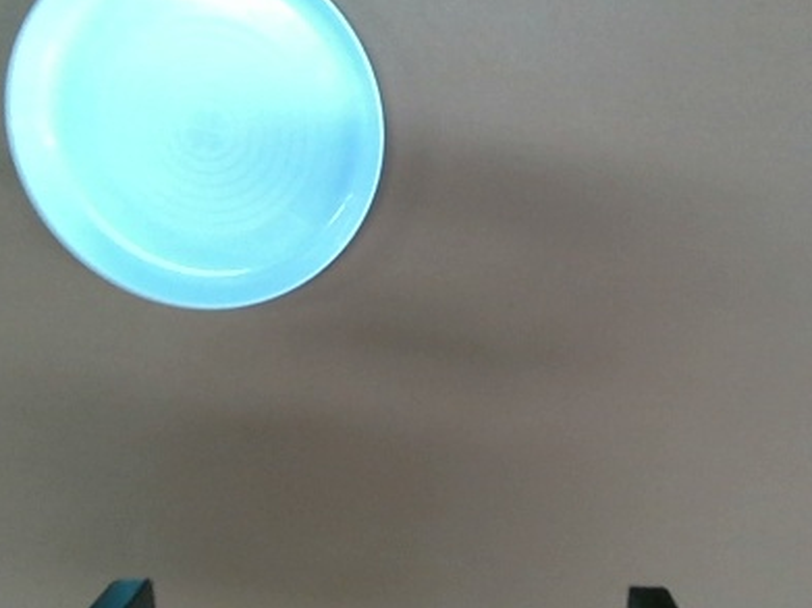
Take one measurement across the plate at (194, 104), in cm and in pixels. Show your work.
Actual size ≈ 18.7 cm
Edges: (7, 120), (383, 120)
Size in the image = 383 − 7 = 376 px
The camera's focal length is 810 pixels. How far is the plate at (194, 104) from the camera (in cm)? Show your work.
Distance = focal length × actual size ÷ size in the image = 810 × 18.7 ÷ 376 = 40.3 cm
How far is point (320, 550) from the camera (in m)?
0.496
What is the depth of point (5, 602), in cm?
49.7
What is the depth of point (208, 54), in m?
0.401
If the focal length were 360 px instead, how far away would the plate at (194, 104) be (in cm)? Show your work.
Distance = focal length × actual size ÷ size in the image = 360 × 18.7 ÷ 376 = 17.9 cm
